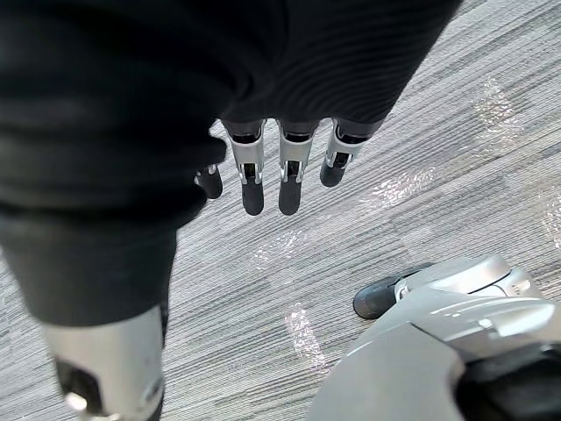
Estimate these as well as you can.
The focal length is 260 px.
Between the surface at (547, 165) and the surface at (131, 405), what's closest to the camera? Reply in plain English. Measured from the camera, the closer of the surface at (547, 165) and the surface at (131, 405) is the surface at (131, 405).
Between the surface at (138, 95) and the surface at (392, 150), what's closest to the camera? Reply in plain English. Measured from the camera, the closer of the surface at (138, 95) and the surface at (392, 150) is the surface at (138, 95).
The surface at (351, 289) is how far from the camera? Reply in plain English. The z-distance from the camera to the surface at (351, 289) is 50.4cm.
I'd like the distance from the camera to the surface at (343, 309). Reply in plain English. As far as I can tell, the surface at (343, 309) is 50.4cm from the camera.
